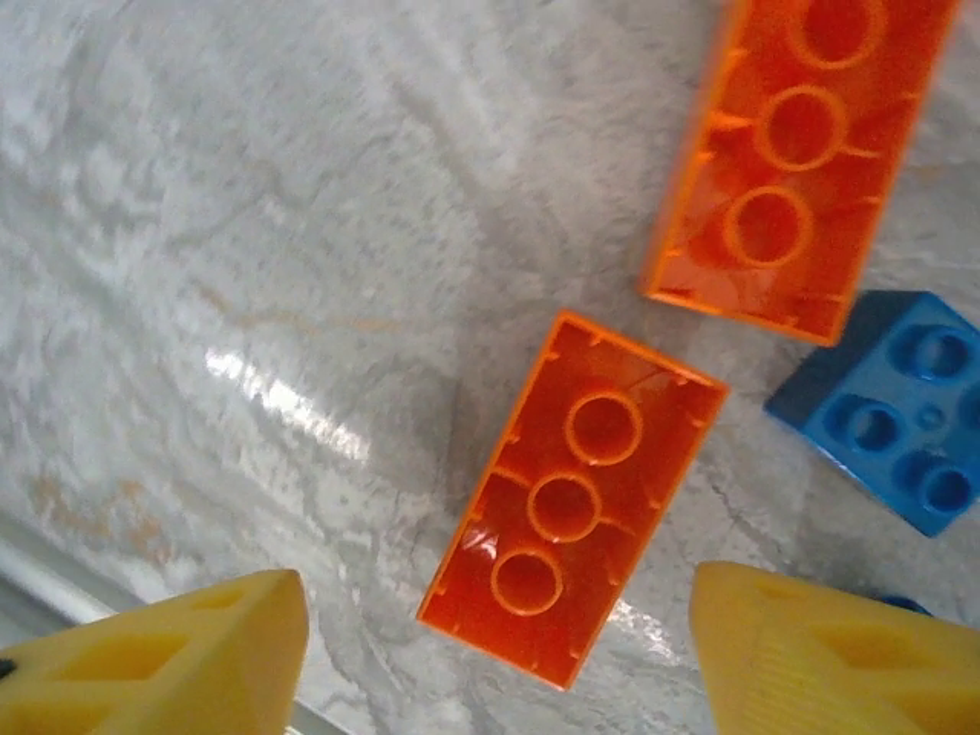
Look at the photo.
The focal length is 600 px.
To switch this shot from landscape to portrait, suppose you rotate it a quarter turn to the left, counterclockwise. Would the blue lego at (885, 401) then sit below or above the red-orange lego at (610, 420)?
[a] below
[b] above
b
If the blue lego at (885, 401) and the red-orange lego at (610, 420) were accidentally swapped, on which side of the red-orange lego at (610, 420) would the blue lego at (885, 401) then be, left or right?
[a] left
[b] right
a
